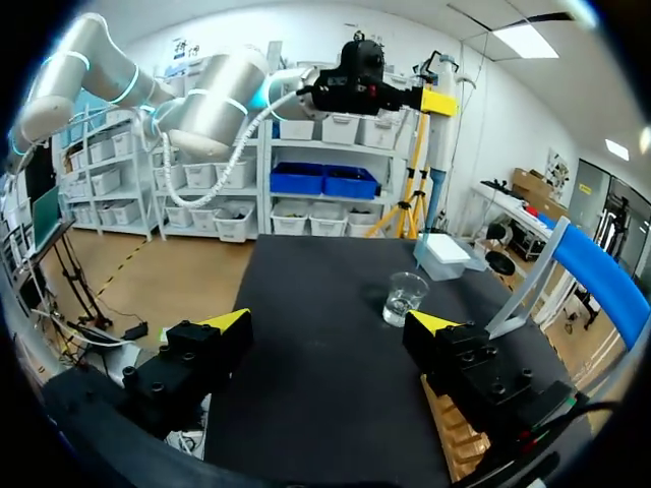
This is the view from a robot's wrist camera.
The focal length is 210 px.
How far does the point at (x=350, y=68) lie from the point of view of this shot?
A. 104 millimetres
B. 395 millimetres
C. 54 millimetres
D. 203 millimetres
D
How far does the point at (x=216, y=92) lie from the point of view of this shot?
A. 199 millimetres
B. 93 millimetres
A
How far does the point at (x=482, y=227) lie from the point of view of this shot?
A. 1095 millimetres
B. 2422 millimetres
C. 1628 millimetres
B
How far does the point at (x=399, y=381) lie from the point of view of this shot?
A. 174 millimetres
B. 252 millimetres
B
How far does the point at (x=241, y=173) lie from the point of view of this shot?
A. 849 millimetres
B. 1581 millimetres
B
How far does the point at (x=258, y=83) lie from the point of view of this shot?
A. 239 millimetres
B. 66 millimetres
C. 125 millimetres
A
